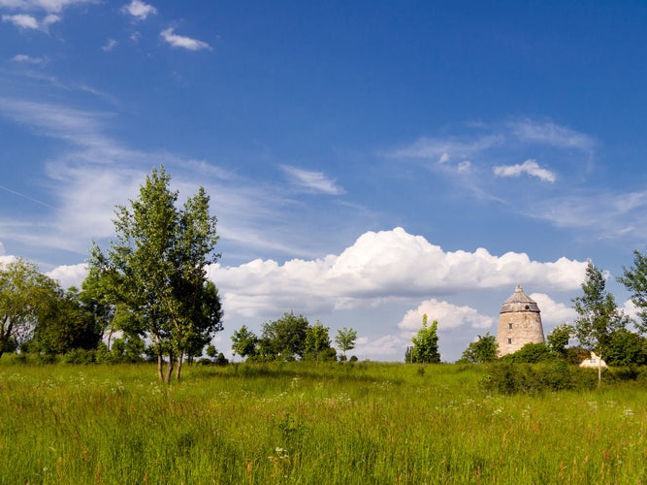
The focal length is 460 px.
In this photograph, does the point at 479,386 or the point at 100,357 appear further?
the point at 100,357

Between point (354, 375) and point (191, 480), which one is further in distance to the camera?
point (354, 375)

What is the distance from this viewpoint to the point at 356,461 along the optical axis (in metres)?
5.40

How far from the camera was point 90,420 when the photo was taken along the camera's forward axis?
6700 millimetres

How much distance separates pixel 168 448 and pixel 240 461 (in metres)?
1.00

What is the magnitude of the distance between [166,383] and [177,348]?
83.4 inches

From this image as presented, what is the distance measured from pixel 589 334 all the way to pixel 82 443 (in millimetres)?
34628

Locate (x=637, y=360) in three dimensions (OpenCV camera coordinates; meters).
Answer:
(27.75, 10.43, 40.61)

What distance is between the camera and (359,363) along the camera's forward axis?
3751 cm

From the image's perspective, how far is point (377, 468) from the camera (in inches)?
201

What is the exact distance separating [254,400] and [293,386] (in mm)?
5418

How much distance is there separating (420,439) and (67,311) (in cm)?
4892

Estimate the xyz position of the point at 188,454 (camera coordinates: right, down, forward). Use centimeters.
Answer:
(-159, 251, 546)

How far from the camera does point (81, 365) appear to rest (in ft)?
105

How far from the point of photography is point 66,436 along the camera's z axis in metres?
6.18

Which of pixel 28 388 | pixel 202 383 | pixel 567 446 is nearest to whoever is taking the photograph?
pixel 567 446

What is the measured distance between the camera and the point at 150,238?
20.4 m

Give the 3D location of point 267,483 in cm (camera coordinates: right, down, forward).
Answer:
(-54, 231, 442)

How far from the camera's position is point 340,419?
742 centimetres

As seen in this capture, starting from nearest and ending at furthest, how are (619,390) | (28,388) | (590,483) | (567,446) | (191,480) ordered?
(191,480) → (590,483) → (567,446) → (28,388) → (619,390)

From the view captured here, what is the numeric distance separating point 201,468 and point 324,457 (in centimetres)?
144

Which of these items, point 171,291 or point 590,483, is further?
point 171,291

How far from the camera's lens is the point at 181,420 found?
6.73 meters
